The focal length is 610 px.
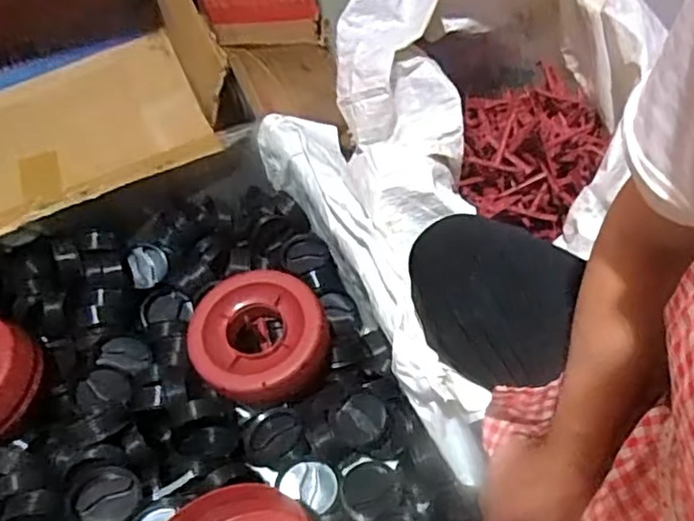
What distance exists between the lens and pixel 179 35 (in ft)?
3.23

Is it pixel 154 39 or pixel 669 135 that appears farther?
pixel 154 39

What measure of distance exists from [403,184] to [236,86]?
0.38m

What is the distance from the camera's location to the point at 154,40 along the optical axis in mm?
1022

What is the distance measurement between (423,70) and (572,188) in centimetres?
22.0

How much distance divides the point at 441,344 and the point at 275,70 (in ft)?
1.73

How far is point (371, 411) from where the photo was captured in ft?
2.29

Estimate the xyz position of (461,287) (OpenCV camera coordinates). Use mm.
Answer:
(106, 26, 541)

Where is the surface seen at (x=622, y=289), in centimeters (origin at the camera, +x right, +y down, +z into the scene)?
(18.4, 1.9, 38.3)

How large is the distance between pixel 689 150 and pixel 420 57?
49.3cm

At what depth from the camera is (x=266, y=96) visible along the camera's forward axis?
3.114ft

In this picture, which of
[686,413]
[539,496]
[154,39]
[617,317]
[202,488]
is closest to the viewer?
[686,413]

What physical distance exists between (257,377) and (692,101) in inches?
21.85

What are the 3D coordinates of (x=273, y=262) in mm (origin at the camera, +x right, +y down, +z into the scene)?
(-96, 9, 907)

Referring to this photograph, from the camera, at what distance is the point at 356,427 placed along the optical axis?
68.7 centimetres

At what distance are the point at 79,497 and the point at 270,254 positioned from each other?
15.56 inches

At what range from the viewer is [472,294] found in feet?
1.75

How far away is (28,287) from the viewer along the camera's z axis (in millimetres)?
893

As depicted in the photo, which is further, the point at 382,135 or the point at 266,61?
the point at 266,61

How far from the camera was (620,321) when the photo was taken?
389mm

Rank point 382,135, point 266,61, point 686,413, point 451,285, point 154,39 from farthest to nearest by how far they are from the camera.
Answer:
point 154,39 → point 266,61 → point 382,135 → point 451,285 → point 686,413

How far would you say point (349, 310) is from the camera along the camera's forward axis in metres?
0.85

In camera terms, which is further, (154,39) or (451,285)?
(154,39)
